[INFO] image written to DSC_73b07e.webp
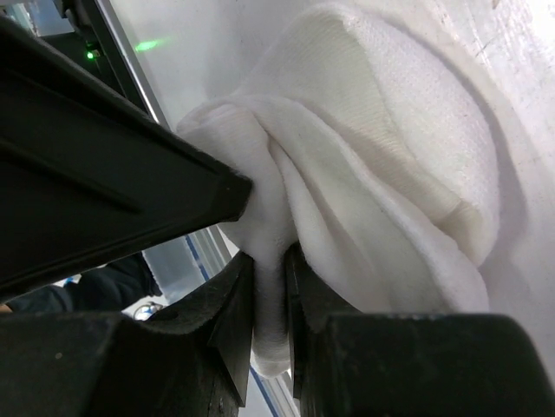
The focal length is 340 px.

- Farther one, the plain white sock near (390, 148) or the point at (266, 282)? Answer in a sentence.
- Between the plain white sock near (390, 148) and the point at (266, 282), the greater distance from the camera belongs to the point at (266, 282).
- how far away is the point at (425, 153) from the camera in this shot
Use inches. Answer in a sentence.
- The camera depth at the point at (425, 153) is 3.3 inches.
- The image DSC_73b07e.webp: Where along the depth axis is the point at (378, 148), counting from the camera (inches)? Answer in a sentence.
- The point at (378, 148) has a depth from the camera of 3.9 inches.
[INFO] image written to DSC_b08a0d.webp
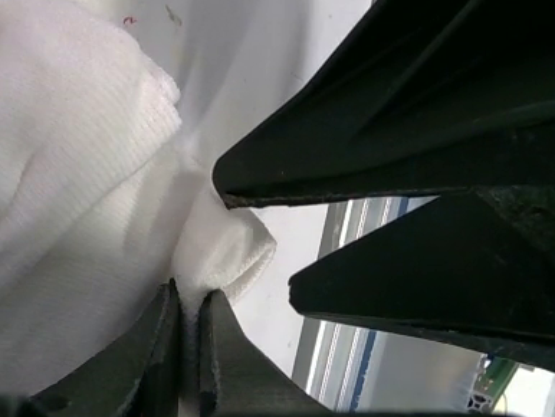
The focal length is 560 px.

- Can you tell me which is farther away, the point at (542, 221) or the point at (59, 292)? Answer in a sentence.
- As for the point at (542, 221) and the point at (59, 292), the farther away is the point at (542, 221).
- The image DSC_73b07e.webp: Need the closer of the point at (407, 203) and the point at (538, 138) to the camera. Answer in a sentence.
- The point at (407, 203) and the point at (538, 138) differ in depth, and the closer of them is the point at (538, 138).
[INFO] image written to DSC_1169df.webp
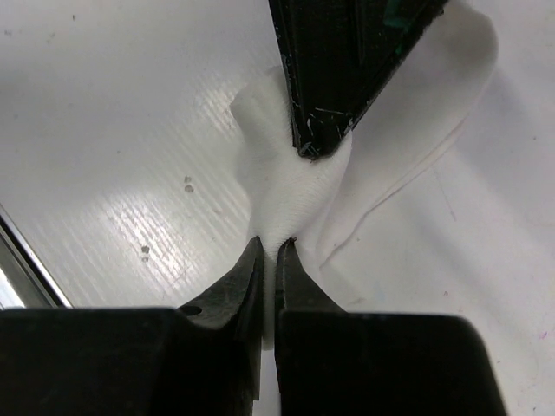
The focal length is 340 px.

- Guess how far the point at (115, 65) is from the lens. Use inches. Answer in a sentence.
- Along the camera's viewing axis, the point at (115, 65) is 7.5 inches out.
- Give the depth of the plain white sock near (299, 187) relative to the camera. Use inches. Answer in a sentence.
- From the lens, the plain white sock near (299, 187) is about 5.6 inches away.
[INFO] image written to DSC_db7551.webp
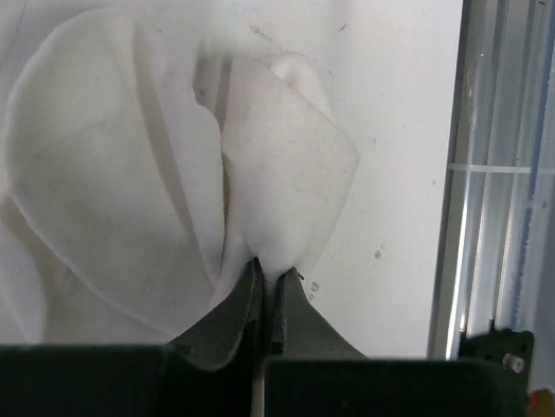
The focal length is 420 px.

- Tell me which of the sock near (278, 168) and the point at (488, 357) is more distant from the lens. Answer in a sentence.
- Of the sock near (278, 168) and the point at (488, 357), the more remote from the camera is the point at (488, 357).
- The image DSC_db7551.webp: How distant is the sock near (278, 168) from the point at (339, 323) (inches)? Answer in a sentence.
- The point at (339, 323) and the sock near (278, 168) are 3.8 inches apart.
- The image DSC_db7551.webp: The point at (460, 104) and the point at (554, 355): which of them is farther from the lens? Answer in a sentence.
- Between the point at (460, 104) and the point at (554, 355), the greater distance from the camera belongs to the point at (554, 355).
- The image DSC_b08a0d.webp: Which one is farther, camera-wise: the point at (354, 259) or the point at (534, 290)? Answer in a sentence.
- Given the point at (354, 259) and the point at (534, 290), the farther one from the lens is the point at (354, 259).
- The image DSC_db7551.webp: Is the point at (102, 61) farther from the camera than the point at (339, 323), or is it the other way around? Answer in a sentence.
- Given the point at (102, 61) and the point at (339, 323), the farther one from the lens is the point at (339, 323).
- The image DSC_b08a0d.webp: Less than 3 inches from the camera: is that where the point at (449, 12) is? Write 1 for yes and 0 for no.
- 0
